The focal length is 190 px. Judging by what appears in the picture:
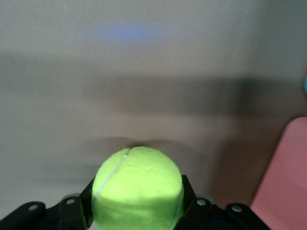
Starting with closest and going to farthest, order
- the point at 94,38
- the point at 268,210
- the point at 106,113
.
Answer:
the point at 94,38, the point at 106,113, the point at 268,210

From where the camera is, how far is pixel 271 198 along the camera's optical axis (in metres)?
0.164

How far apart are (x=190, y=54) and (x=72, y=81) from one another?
0.282ft

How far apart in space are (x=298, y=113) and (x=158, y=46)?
12.8cm

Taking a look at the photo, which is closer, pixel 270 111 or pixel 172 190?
pixel 172 190

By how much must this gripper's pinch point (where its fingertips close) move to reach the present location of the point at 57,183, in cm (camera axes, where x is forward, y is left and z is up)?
(0.3, 7.8, -0.1)

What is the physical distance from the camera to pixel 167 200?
11.1cm

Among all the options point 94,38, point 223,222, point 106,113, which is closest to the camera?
point 223,222

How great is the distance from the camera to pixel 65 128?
14.7 centimetres

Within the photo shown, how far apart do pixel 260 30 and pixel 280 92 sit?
5.1 cm

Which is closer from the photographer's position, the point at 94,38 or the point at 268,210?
the point at 94,38

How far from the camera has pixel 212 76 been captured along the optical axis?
0.137 metres

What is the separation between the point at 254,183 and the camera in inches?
7.13

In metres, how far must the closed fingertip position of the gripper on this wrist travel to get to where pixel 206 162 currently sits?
0.060

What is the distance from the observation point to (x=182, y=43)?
0.416ft

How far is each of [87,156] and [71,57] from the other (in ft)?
0.265

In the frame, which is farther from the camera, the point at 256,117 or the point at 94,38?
the point at 256,117

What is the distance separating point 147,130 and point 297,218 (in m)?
0.129

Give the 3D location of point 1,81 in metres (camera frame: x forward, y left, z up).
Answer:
(0.130, 0.108, 0.024)

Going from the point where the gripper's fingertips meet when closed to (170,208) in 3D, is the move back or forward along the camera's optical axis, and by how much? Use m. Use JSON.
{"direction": "back", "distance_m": 0.053}

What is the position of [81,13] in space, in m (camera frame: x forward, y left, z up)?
(0.116, 0.047, 0.065)

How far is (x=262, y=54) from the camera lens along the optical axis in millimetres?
133

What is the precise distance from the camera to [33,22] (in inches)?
4.59

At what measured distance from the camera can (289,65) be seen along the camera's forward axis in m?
0.137

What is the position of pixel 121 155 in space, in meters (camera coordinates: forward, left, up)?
(0.128, 0.023, -0.027)

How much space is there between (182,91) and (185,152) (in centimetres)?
5.5

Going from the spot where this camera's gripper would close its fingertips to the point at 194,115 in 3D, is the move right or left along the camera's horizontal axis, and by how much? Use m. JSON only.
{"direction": "right", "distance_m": 0.043}
